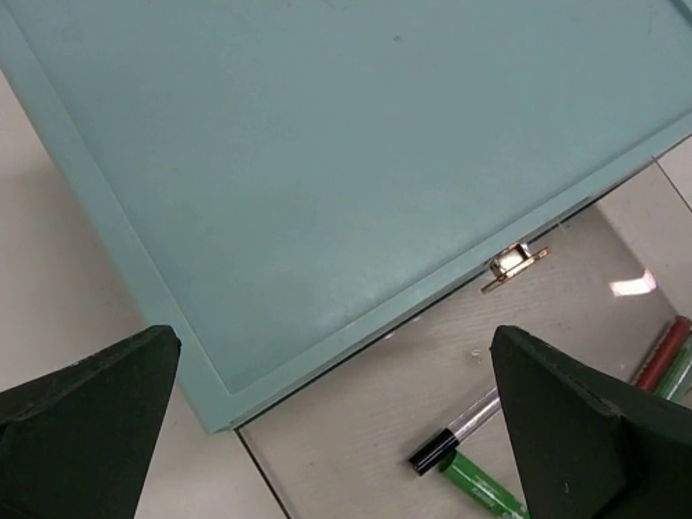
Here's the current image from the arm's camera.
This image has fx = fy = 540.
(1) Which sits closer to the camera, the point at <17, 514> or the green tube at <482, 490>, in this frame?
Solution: Looks like the point at <17, 514>.
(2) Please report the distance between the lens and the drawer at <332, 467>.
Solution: The drawer at <332, 467> sits about 0.350 m away.
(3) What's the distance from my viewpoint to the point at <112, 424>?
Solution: About 0.108 m.
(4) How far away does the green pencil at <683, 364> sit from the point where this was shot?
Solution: Maybe 0.380 m.
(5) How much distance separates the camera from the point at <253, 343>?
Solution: Its depth is about 0.211 m.
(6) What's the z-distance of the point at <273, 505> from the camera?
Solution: Somewhere near 0.339 m.
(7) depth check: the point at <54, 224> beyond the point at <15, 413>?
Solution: Yes
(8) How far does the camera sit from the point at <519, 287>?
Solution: 0.400 m from the camera.
